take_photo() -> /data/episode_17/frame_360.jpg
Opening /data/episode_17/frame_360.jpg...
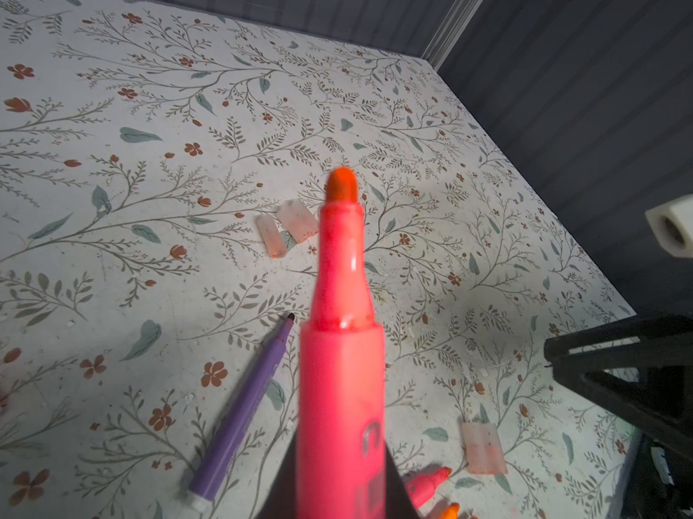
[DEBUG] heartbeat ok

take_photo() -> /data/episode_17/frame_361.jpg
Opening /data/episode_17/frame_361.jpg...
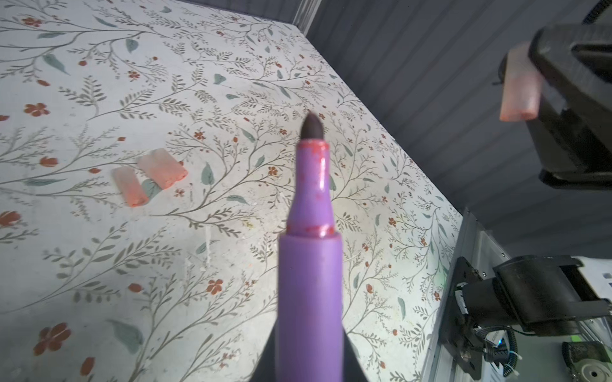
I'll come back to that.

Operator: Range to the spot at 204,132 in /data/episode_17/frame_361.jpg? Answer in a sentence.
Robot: Looking through the camera, the spot at 204,132 in /data/episode_17/frame_361.jpg is about 29.2 cm away.
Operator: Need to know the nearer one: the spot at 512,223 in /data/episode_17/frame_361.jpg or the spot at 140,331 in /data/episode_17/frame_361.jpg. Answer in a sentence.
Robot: The spot at 512,223 in /data/episode_17/frame_361.jpg and the spot at 140,331 in /data/episode_17/frame_361.jpg differ in depth, and the closer of them is the spot at 140,331 in /data/episode_17/frame_361.jpg.
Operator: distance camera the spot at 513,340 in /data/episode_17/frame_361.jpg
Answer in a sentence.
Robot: The spot at 513,340 in /data/episode_17/frame_361.jpg sits 37.1 cm from the camera.
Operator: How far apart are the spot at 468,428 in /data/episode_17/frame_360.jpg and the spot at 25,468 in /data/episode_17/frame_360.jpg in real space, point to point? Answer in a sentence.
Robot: A string stretched from the spot at 468,428 in /data/episode_17/frame_360.jpg to the spot at 25,468 in /data/episode_17/frame_360.jpg would measure 29.9 cm.
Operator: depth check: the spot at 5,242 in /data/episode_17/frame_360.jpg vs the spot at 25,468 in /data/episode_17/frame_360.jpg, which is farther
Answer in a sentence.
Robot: As for the spot at 5,242 in /data/episode_17/frame_360.jpg and the spot at 25,468 in /data/episode_17/frame_360.jpg, the farther away is the spot at 5,242 in /data/episode_17/frame_360.jpg.
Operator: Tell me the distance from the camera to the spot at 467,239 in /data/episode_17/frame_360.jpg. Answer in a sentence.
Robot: As far as I can tell, the spot at 467,239 in /data/episode_17/frame_360.jpg is 41.2 cm from the camera.
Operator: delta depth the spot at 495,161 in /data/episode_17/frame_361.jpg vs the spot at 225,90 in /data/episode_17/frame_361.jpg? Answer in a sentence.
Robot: Taking the spot at 225,90 in /data/episode_17/frame_361.jpg as the reference, the spot at 495,161 in /data/episode_17/frame_361.jpg is farther away by 15.9 cm.
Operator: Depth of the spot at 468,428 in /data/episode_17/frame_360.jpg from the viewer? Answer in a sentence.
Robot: The estimated depth of the spot at 468,428 in /data/episode_17/frame_360.jpg from the camera is 26.3 cm.
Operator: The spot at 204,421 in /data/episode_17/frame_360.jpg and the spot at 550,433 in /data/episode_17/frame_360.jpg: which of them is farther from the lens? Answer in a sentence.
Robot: Of the spot at 204,421 in /data/episode_17/frame_360.jpg and the spot at 550,433 in /data/episode_17/frame_360.jpg, the more distant from the viewpoint is the spot at 550,433 in /data/episode_17/frame_360.jpg.
